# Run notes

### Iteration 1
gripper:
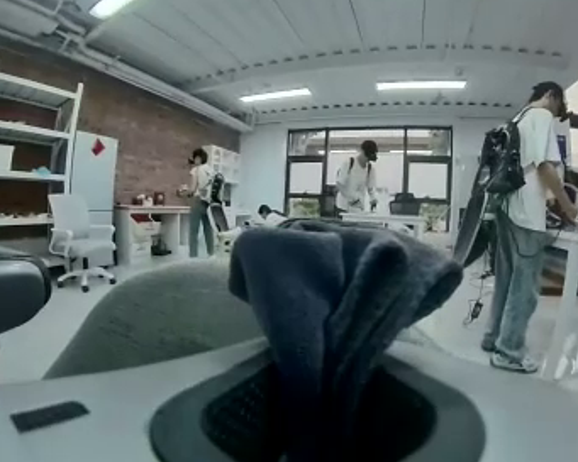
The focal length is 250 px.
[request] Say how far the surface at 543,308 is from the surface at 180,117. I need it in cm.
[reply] 570

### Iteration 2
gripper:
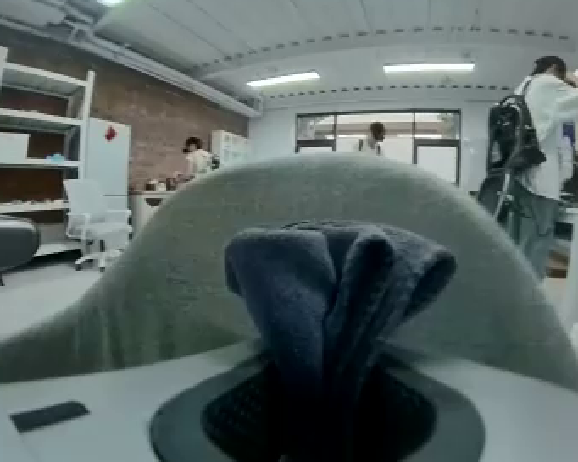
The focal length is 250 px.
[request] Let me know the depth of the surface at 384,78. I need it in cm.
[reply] 386
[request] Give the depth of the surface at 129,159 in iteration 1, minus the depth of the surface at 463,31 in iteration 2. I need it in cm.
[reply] 131
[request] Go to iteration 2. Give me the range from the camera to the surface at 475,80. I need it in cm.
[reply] 324
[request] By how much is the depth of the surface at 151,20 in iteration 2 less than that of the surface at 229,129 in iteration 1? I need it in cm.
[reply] 283
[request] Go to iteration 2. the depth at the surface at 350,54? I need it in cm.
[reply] 323
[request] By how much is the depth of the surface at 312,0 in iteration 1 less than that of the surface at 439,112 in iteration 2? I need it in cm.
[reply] 199
